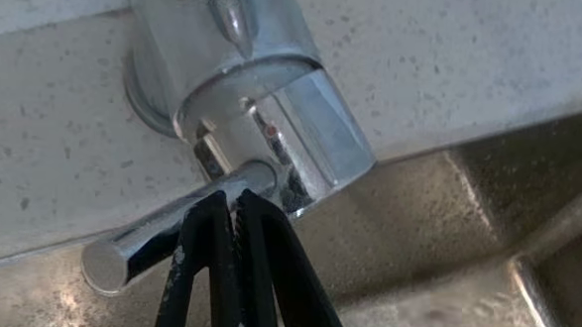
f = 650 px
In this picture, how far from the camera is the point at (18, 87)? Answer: 26.9 cm
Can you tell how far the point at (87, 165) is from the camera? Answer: 25.7 cm
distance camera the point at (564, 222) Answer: 45.0 cm
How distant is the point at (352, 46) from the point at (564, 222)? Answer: 22.2 cm
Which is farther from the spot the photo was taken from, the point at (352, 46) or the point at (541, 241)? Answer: the point at (541, 241)
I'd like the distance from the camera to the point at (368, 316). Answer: 47.5 cm
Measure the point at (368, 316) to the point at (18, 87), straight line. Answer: 30.7 cm
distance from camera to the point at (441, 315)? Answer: 47.9 cm
